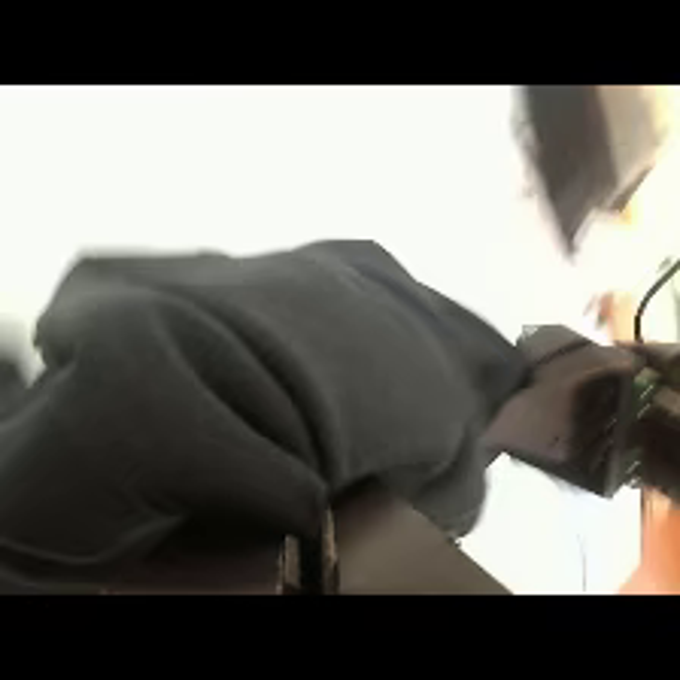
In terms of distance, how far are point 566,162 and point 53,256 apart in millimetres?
583

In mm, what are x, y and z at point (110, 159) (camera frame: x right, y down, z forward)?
(-130, -122, 460)

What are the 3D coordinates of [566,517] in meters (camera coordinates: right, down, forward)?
(0.306, 0.204, 0.897)

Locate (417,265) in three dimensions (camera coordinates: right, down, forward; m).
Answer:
(0.092, -0.079, 0.667)

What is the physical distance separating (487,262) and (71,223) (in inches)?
17.43

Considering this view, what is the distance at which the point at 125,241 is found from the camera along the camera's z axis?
0.461 m

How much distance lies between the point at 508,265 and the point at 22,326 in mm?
523

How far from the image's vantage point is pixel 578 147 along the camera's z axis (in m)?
0.792

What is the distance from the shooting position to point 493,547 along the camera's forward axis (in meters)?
0.739

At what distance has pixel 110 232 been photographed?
453 mm

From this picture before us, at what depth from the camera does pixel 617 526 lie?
3.381 feet

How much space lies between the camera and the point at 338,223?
2.041 feet

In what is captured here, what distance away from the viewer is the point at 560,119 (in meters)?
0.768

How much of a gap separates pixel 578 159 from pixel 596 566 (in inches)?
20.15

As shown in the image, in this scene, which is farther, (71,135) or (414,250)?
(414,250)

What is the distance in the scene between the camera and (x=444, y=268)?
0.694m

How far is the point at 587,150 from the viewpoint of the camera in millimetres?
798

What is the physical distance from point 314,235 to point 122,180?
0.603 ft
